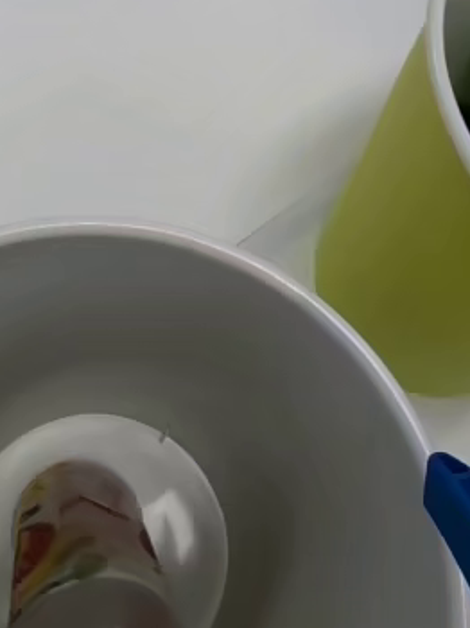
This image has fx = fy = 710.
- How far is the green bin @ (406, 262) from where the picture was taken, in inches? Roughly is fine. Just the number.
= 13
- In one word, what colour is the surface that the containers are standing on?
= White
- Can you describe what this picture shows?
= A close view from above shows a round, pale grey container with a shiny, patterned cylindrical object inside it, next to a yellow-green container, with a blue piece at the right edge.
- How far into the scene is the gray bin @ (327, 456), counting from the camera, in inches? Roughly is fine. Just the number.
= 10
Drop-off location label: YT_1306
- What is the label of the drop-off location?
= YT_1306
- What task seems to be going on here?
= Possibly placing an object into a container
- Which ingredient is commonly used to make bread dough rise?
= Yeast
